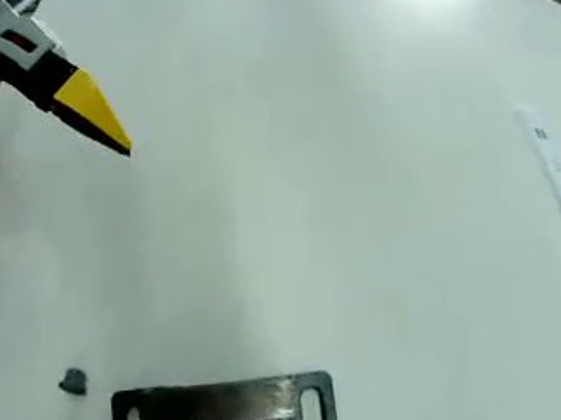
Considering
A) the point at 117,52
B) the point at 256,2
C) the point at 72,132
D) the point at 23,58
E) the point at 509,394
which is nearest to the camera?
the point at 23,58

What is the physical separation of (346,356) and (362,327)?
22 mm

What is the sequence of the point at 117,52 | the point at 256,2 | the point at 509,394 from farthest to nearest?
the point at 256,2 > the point at 117,52 > the point at 509,394

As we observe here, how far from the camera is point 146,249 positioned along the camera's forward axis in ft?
0.788

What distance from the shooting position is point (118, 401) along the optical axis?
0.610 ft

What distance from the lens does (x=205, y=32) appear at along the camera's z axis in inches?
14.23

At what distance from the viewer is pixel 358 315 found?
0.231m

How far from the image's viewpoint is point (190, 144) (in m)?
0.285

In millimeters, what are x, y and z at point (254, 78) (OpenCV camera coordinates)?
(-21, -122, 327)

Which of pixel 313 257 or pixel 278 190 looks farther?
pixel 278 190

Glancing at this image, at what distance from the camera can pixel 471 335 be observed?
231mm

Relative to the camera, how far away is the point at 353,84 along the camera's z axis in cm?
33.4

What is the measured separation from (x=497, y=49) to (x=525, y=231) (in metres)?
0.294

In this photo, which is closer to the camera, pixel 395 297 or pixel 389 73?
pixel 395 297

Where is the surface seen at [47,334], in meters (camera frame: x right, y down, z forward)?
(-0.158, 0.081, 0.205)

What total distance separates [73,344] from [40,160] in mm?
168

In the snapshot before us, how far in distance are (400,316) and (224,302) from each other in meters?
0.118

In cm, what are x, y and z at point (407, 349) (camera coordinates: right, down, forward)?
(8.7, 8.8, 22.3)

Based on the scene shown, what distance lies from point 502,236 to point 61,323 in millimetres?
348

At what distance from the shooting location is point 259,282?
23.6 centimetres

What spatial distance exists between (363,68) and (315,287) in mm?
232

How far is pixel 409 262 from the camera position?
25.2cm

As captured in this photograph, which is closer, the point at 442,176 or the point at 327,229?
the point at 327,229
